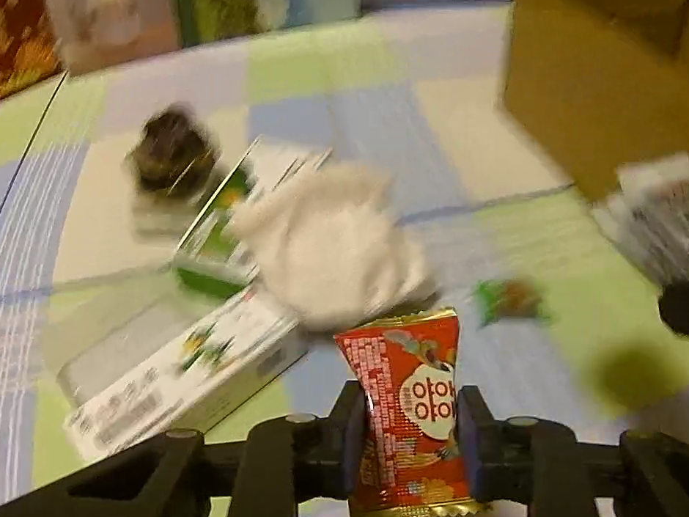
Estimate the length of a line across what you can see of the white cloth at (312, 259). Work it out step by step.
True span ~ 7.4 cm
Edge pixels: (263, 282), (394, 222)
Span in the image = sqrt((394 - 263)**2 + (282 - 222)**2) = 144 px
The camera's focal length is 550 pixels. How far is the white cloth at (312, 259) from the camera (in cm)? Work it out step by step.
Depth = focal length * true span / span in the image = 550 * 7.4 / 144 = 28.3 cm
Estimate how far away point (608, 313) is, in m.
0.31
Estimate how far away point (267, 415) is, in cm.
25.5
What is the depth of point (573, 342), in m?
0.29
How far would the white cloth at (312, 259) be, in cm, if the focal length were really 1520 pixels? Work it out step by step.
Depth = focal length * true span / span in the image = 1520 * 7.4 / 144 = 78.1 cm
